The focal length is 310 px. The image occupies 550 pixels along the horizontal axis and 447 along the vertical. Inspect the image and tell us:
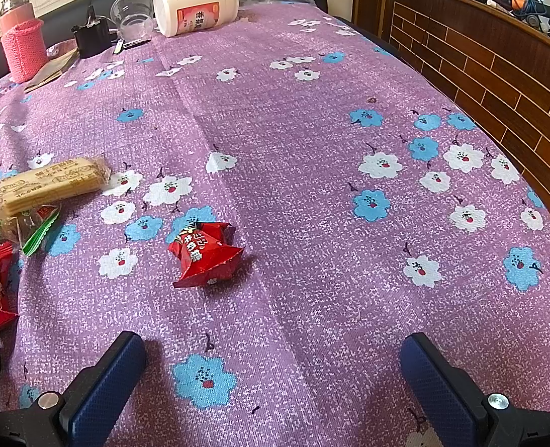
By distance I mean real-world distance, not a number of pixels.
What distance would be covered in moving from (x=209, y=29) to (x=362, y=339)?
43.0 centimetres

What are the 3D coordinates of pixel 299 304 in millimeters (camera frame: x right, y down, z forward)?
(10, 32, 119)

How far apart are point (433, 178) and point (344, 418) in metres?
0.138

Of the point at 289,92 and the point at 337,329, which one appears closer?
the point at 337,329

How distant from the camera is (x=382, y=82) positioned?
22.5cm

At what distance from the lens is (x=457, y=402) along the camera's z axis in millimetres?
61

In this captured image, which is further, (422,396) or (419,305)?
(419,305)

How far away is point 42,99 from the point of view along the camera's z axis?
0.947 ft

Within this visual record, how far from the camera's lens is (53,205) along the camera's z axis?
0.487 feet

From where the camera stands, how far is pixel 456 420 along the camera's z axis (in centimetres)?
5.9

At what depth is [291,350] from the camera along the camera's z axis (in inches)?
4.19

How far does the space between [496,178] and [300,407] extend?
0.529 ft

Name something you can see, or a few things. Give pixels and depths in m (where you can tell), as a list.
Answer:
- purple floral tablecloth (302, 150): 0.183 m
- wooden cabinet (529, 109)
- small red candy (204, 253): 0.113 m

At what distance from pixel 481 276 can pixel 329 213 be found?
8.2cm

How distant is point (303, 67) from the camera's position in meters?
0.254

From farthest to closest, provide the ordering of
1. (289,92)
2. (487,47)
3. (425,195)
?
1. (487,47)
2. (289,92)
3. (425,195)

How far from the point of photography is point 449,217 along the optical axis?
0.146 m

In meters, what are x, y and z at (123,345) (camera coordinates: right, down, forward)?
(-0.052, 0.041, 0.091)
